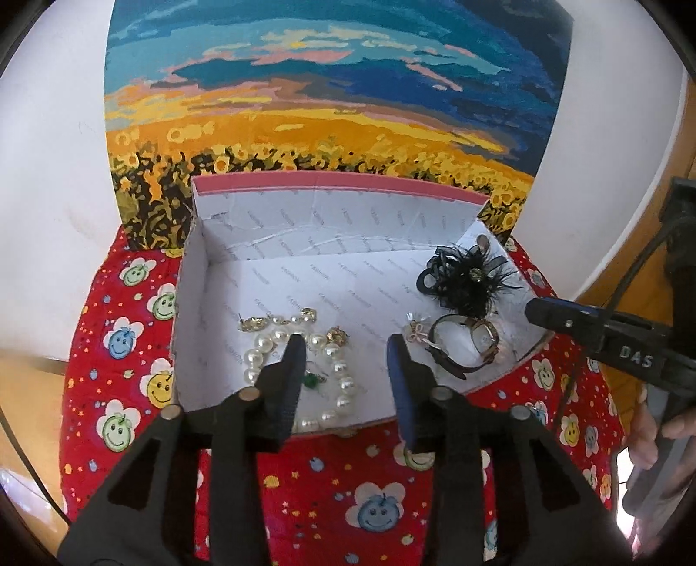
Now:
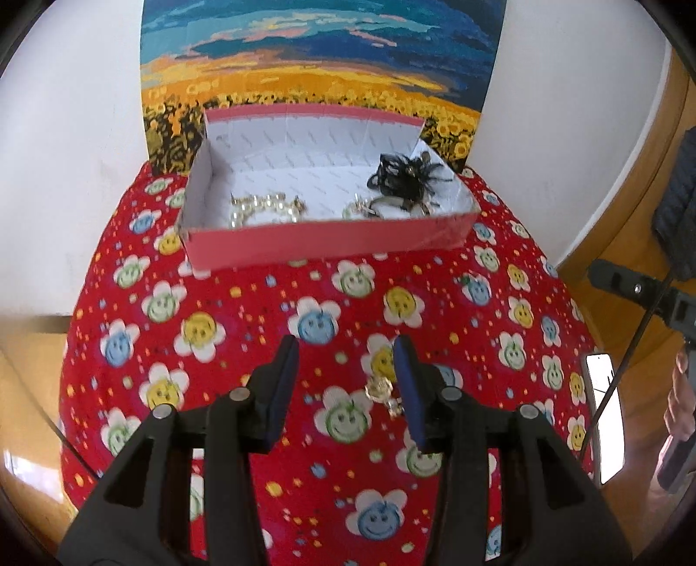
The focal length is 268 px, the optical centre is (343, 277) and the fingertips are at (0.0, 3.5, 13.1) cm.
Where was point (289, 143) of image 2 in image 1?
[315, 225]
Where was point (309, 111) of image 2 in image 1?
[349, 184]
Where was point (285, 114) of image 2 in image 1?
[314, 187]
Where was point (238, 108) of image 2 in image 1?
[244, 174]
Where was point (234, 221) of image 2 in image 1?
[251, 368]
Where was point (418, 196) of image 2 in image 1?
[484, 312]
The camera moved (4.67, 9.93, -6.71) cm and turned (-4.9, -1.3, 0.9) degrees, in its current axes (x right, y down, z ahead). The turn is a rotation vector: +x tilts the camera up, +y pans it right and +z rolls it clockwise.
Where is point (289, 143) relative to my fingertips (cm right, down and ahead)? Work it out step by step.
In image 1: (315, 225)
Lens distortion: too large to triangulate
Depth ≈ 29.5 cm
Right of the camera ≈ -6.7 cm
Down from the camera ≈ -16.5 cm
From the fingertips = (right, down, depth) - fingertips = (-6.7, -16.5, 29.5) - (0.0, 3.5, 13.1) = (-6.7, -20.0, 16.4) cm
If I closed now, would that point be between the fingertips? no
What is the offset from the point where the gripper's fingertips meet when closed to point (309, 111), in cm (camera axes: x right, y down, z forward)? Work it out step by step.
In image 1: (349, 184)
Lens distortion: too large to triangulate
Depth ≈ 26.2 cm
Right of the camera ≈ -3.9 cm
Down from the camera ≈ -19.1 cm
From the fingertips = (right, down, depth) - fingertips = (-3.9, -19.1, 26.2) - (0.0, 3.5, 13.1) = (-3.9, -22.6, 13.1) cm
If I closed now, would that point be between the fingertips? no
